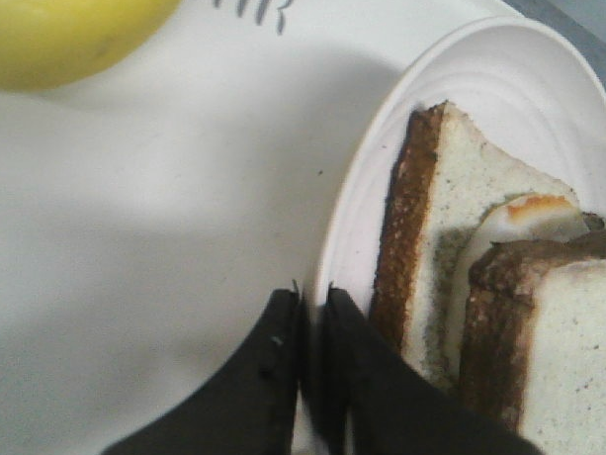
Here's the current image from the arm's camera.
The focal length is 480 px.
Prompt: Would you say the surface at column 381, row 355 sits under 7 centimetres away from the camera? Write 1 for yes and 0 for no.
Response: 0

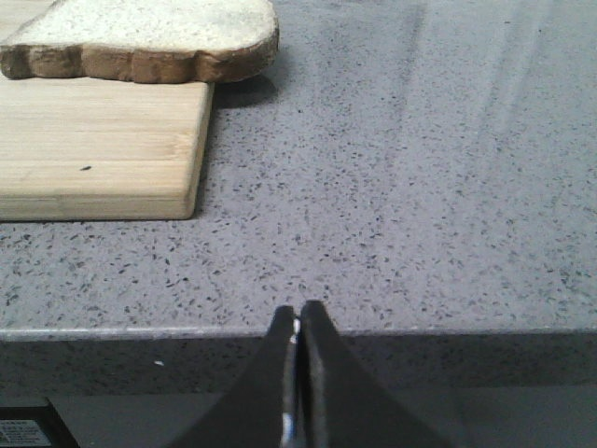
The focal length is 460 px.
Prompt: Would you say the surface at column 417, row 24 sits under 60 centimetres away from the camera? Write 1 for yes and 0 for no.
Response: 1

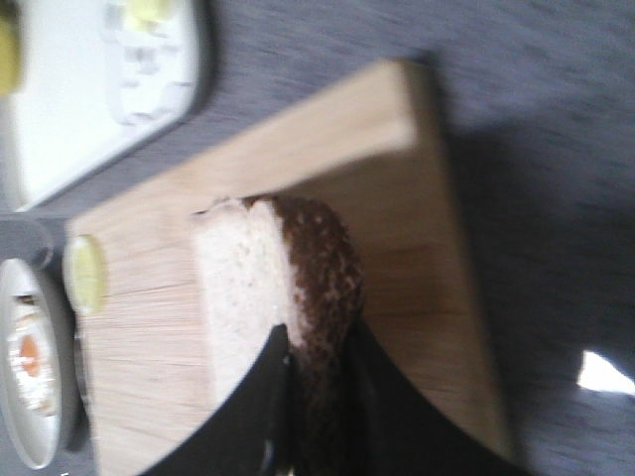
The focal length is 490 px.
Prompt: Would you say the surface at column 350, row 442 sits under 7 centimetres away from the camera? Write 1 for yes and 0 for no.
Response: 0

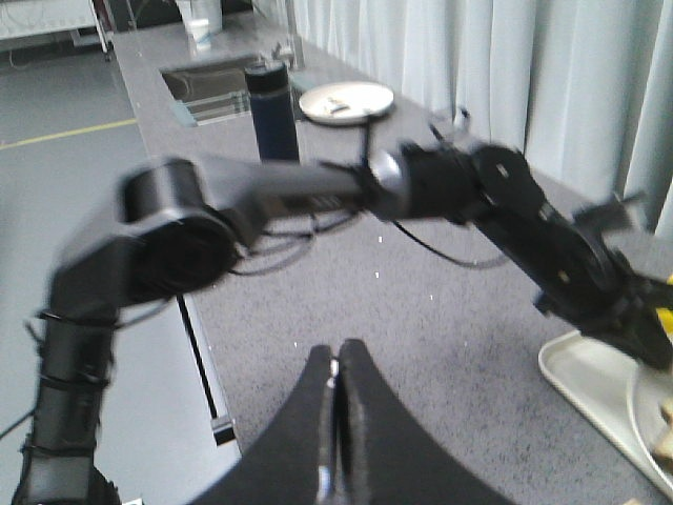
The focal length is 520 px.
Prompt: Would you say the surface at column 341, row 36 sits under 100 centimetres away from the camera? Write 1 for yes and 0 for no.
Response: 0

